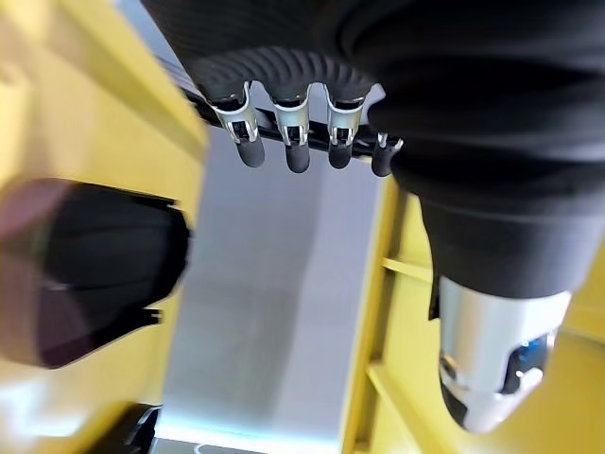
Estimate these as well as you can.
### If you stretched a string from the spot at [233, 307] straight to the spot at [573, 435], how long would it be, in centimeters? Return JSON.
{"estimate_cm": 73.1}

### Along the viewing direction, how far away is the spot at [269, 29], in centimeters? Return JSON.
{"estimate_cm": 6.5}

### depth from camera for the spot at [68, 88]
Measure in centimeters. Return JSON.
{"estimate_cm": 19.4}

### What is the depth value of the spot at [33, 120], in centimeters? Return JSON.
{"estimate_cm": 17.2}

